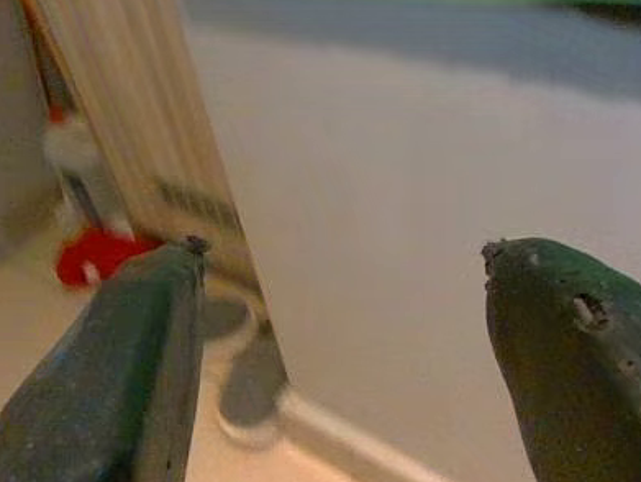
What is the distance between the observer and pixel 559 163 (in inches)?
17.95

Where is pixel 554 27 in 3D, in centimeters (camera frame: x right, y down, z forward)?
(14.0, -12.9, 39.5)

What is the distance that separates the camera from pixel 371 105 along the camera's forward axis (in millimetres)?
528

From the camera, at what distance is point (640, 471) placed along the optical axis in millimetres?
65

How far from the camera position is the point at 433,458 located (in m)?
0.84

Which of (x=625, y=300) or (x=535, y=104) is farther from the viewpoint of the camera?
(x=535, y=104)

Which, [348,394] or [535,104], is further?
[348,394]

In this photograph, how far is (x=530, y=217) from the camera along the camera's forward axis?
0.50 m

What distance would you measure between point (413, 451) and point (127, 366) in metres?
0.83

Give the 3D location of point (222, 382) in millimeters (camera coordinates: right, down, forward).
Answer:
(-151, 214, 1016)

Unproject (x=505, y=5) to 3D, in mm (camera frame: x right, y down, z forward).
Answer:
(114, -145, 403)

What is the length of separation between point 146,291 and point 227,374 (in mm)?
973

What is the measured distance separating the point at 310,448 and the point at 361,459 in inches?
3.47

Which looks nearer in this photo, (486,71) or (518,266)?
(518,266)

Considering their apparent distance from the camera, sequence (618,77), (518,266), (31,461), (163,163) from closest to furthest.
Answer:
(31,461)
(518,266)
(618,77)
(163,163)

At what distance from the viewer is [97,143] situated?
116.7 centimetres

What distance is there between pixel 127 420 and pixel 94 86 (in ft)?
3.55

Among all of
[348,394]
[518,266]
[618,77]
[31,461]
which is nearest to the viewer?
[31,461]

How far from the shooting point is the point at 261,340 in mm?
1052

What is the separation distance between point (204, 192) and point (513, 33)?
0.71 m

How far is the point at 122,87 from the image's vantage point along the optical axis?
39.61 inches

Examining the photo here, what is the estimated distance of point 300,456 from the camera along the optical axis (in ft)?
3.15

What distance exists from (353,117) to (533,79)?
0.17 metres
